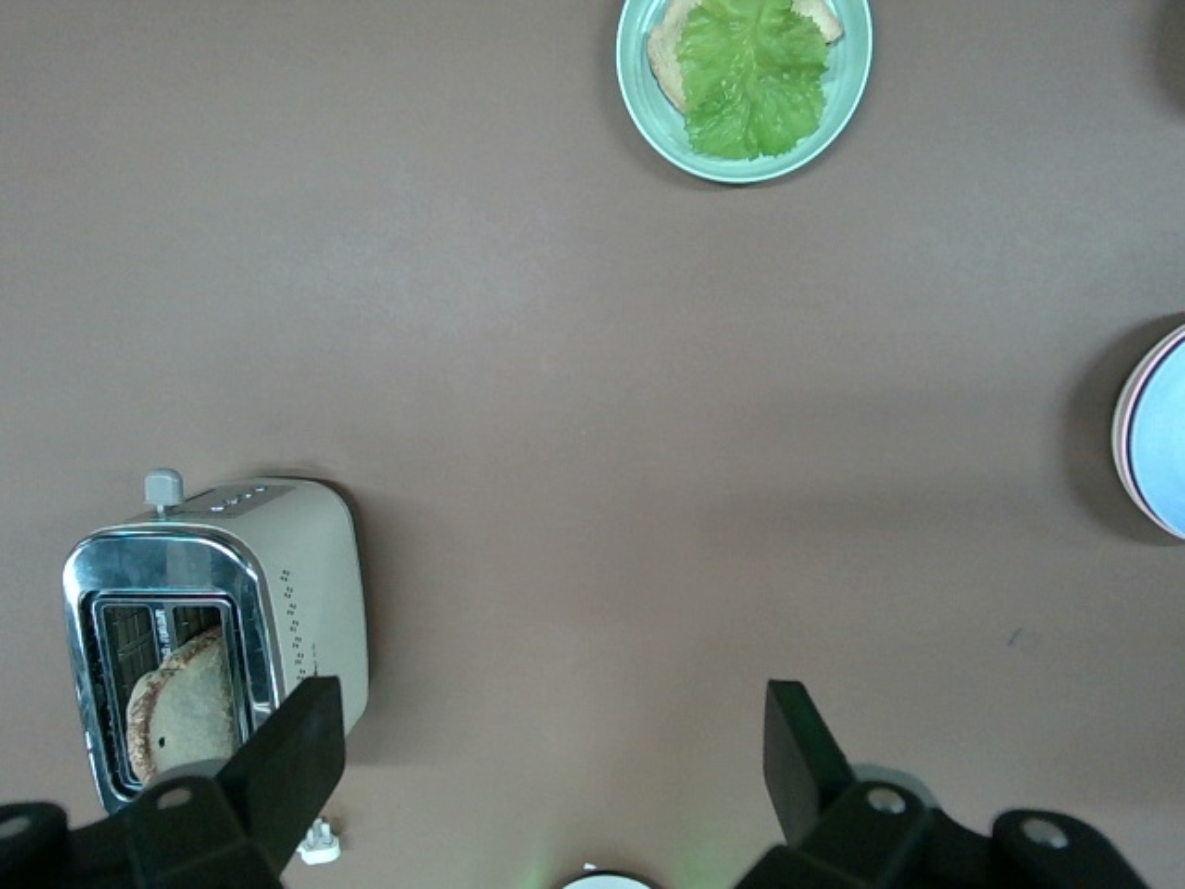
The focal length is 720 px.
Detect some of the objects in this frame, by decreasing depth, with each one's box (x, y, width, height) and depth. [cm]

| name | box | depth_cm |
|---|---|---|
| light blue plate | [617, 0, 255, 183] | 57.5 |
| green lettuce leaf | [678, 0, 150, 159] | 54.7 |
| silver toaster | [63, 470, 305, 343] | 50.6 |
| bread slice | [126, 628, 113, 155] | 49.3 |

